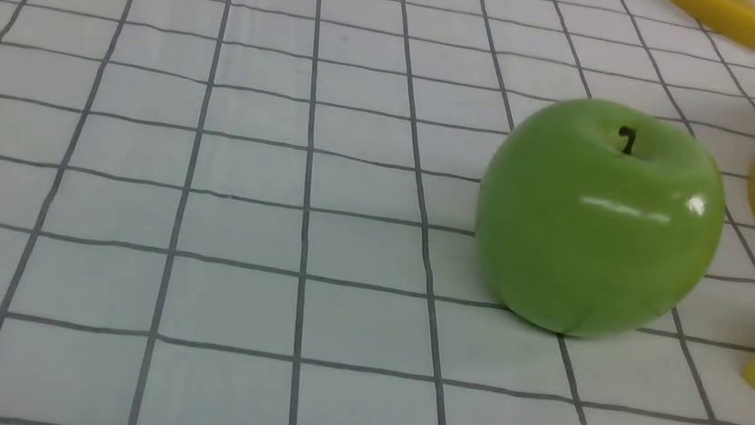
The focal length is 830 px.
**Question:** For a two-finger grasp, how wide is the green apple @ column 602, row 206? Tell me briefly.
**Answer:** Something like 7.7 cm.

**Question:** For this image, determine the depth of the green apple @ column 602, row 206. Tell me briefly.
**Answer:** Estimated at 25.9 cm.

